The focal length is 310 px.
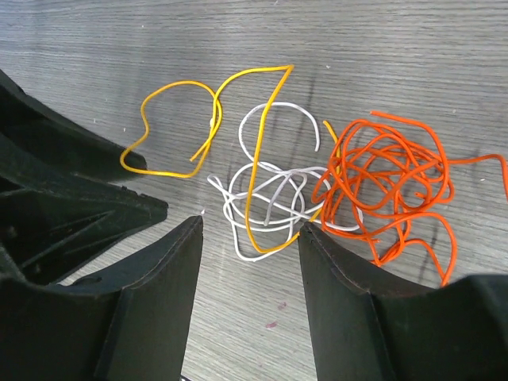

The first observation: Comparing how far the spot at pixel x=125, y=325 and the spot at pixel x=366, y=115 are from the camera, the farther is the spot at pixel x=366, y=115.
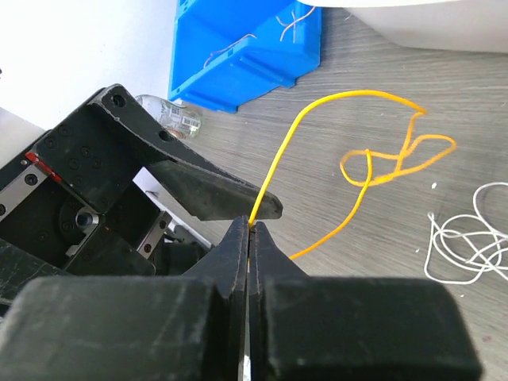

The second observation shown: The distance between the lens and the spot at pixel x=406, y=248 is 294 mm.
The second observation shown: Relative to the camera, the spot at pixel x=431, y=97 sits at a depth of 295 mm.
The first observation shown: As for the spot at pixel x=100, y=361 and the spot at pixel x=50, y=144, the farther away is the spot at pixel x=50, y=144.
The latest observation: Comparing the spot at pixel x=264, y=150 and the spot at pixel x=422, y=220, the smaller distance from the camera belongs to the spot at pixel x=422, y=220.
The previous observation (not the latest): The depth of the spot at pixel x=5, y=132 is 154 mm.
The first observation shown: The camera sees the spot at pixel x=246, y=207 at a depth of 200 mm.
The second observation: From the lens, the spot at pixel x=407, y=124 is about 309 mm away.
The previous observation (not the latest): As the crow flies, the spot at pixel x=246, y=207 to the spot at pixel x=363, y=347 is 141 mm.
